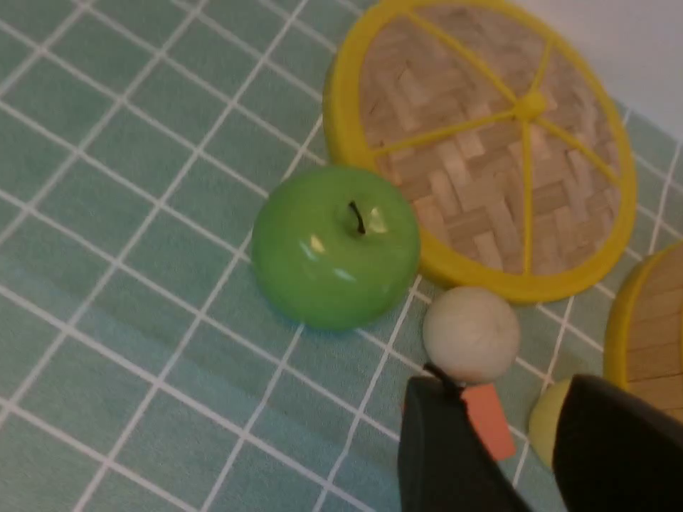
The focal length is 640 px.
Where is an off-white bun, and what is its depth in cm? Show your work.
Position in the image: (470, 326)
Opposite edges: (423, 334), (519, 334)
Size in the image = 519 - 423 = 96 px
Actual size: about 4.7 cm
Distance = focal length * actual size / size in the image = 640 * 4.7 / 96 = 31.3 cm
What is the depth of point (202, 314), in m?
0.310
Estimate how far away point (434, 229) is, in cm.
35.3
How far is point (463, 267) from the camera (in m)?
0.355
